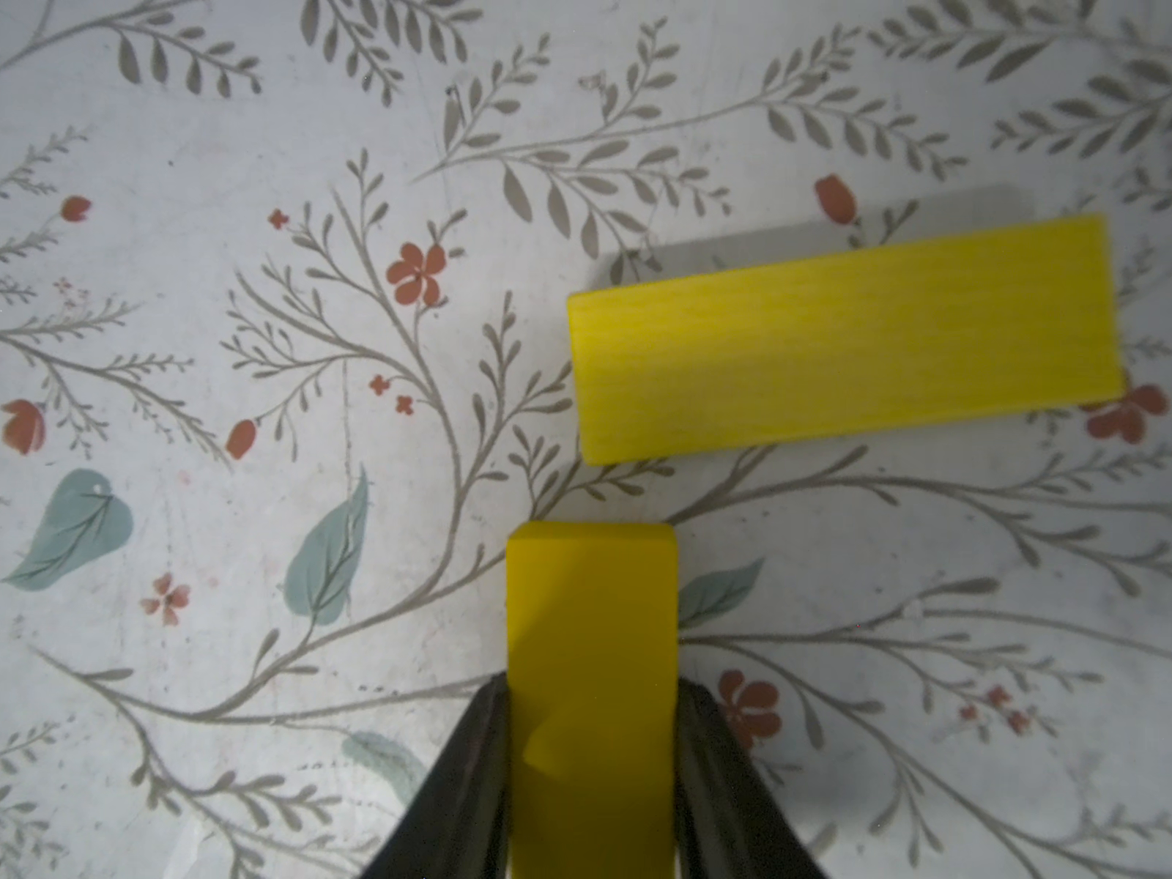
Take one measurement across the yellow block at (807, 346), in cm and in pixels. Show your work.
Real size ≈ 8.8 cm
Opposite edges: (575, 378), (1113, 305)
Size in pixels = √((1113 - 575)² + (378 - 305)²) = 543 px
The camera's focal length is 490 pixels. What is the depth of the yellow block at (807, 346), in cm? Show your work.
Depth = focal length · real size / size in pixels = 490 · 8.8 / 543 = 7.9 cm
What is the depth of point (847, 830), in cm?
9.8
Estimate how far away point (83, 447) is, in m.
0.110
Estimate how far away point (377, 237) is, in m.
0.104
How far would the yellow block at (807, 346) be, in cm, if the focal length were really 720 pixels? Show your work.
Depth = focal length · real size / size in pixels = 720 · 8.8 / 543 = 11.7 cm
